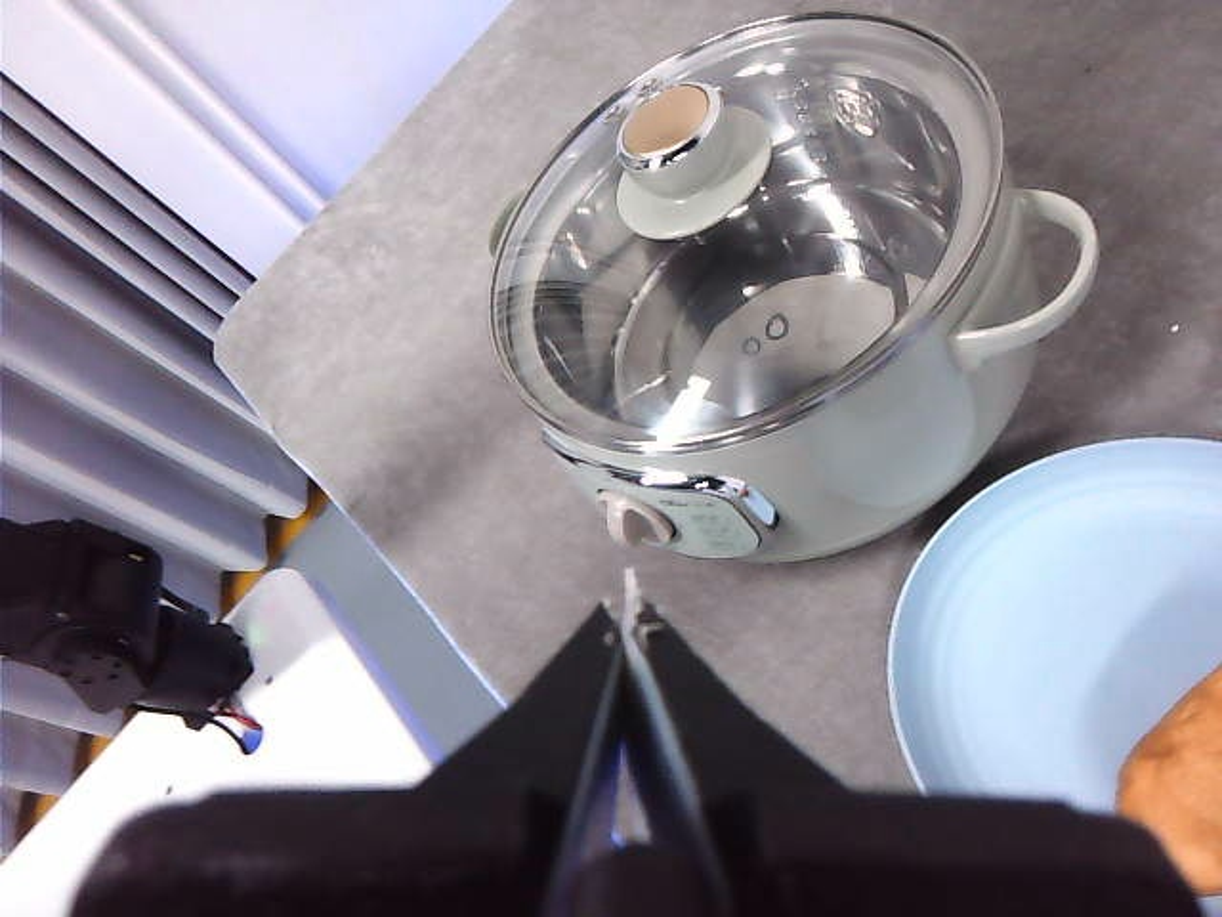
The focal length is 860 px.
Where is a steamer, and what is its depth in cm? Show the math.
Pixel: (898, 440)
Edges: (559, 460), (1002, 126)
Apparent span = √((1002 - 559)² + (460 - 126)²) = 555 px
Actual span ≈ 22.3 cm
Distance = focal length · actual span / apparent span = 860 · 22.3 / 555 = 34.6 cm
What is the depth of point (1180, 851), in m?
0.28
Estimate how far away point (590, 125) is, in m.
0.45
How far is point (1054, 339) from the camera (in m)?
0.44
